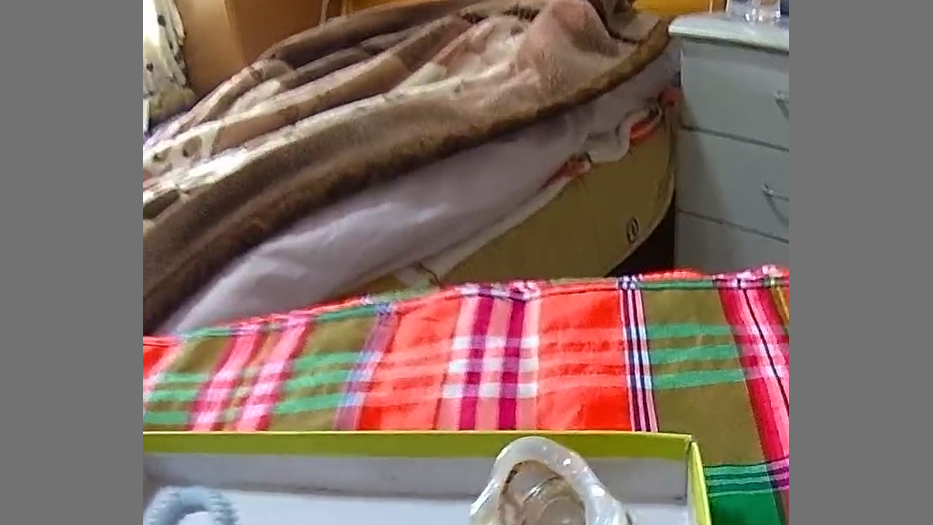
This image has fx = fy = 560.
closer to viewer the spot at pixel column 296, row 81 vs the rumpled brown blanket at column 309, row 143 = The rumpled brown blanket at column 309, row 143
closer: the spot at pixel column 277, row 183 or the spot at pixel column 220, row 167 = The spot at pixel column 277, row 183
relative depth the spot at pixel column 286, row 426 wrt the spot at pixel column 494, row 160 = -35.6 cm
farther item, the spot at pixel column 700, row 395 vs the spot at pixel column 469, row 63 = The spot at pixel column 469, row 63
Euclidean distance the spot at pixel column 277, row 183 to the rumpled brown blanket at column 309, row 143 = 5.9 cm
